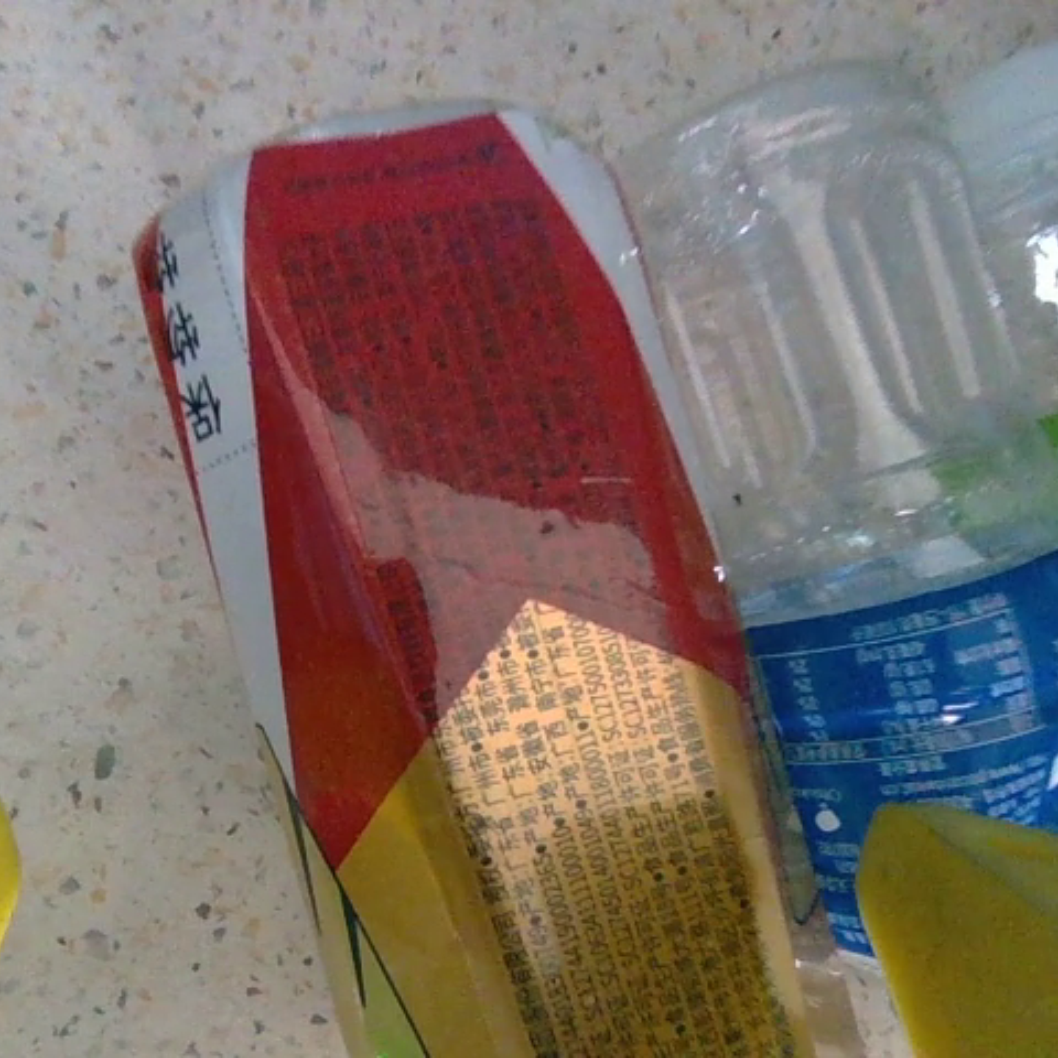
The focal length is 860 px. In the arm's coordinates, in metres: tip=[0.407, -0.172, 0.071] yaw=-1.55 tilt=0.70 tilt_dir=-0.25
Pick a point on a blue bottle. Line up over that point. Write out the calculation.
Blue bottle: at (887, 552)
Where the gripper would land: (434, 843)
Error right in the picture ≈ 0.061 m
Error up in the picture ≈ 0.035 m
Picture right, in the arm's axes = (cos(yaw), sin(yaw)) = (cos(-1.55), sin(-1.55)) = (0.021, -1.000)
Picture up, in the arm's axes = (-sin(yaw), cos(yaw)) = (1.000, 0.021)
Move = error right × picture right + error up × picture up = 0.061 × (0.021, -1.000) + 0.035 × (1.000, 0.021) = (0.036, -0.060) m
Target = tip + move = (0.407, -0.172) + (0.036, -0.060) = (0.443, -0.232) m
Distance to move = √(0.036² + (-0.060)²) = 0.070 m
Lined up before moving (within 0.02 m)? 0.070 ≥ 0.02, so no
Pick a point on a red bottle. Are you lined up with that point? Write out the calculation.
Red bottle: at (446, 574)
Where the gripper would land: (434, 843)
Error right in the picture ≈ -0.001 m
Error up in the picture ≈ 0.029 m
Picture right, in the arm's axes = (cos(yaw), sin(yaw)) = (cos(-1.55), sin(-1.55)) = (0.021, -1.000)
Picture up, in the arm's axes = (-sin(yaw), cos(yaw)) = (1.000, 0.021)
Move = error right × picture right + error up × picture up = -0.001 × (0.021, -1.000) + 0.029 × (1.000, 0.021) = (0.029, 0.002) m
Target = tip + move = (0.407, -0.172) + (0.029, 0.002) = (0.436, -0.170) m
Distance to move = √(0.029² + 0.002²) = 0.029 m
Lined up (within 0.02 m)? 0.029 ≥ 0.02, so no
